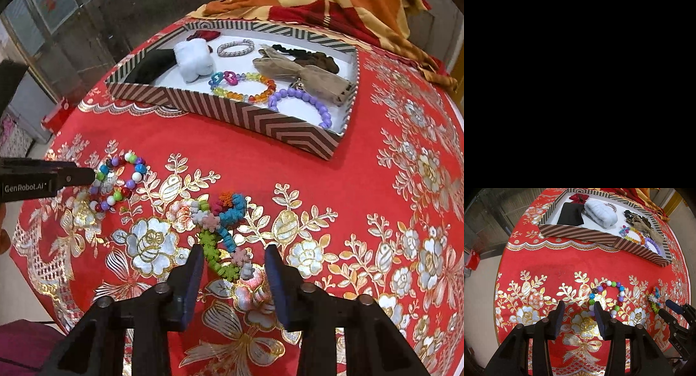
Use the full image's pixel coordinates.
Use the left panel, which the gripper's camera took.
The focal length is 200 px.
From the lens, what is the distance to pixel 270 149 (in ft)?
0.58

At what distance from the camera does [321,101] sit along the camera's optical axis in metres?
0.19

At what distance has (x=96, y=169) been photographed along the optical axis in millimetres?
198

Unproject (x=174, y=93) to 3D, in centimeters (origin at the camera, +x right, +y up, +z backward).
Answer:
(-6.0, 10.0, -18.4)

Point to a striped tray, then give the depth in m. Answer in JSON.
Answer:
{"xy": [228, 114], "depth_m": 0.177}

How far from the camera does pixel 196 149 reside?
0.19 m

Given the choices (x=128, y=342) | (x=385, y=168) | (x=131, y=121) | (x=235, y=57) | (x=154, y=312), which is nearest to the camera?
(x=154, y=312)

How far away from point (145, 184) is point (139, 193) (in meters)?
0.01

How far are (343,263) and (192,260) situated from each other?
0.11 m

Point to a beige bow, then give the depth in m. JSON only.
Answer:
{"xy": [305, 75], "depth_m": 0.182}

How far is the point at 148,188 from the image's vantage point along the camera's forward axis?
0.572ft

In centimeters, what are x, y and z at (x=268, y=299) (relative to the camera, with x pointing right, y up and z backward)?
(2.6, -7.9, -12.3)

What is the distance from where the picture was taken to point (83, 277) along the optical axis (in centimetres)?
14.3

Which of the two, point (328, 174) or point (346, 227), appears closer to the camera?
point (346, 227)

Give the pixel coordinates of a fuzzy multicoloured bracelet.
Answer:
[222, 229]

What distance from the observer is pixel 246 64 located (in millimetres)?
242

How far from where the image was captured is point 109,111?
247 millimetres

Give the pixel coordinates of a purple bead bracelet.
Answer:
(305, 104)

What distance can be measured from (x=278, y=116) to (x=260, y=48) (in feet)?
0.69

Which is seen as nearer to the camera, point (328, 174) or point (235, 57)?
point (328, 174)

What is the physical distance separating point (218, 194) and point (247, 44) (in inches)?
10.93
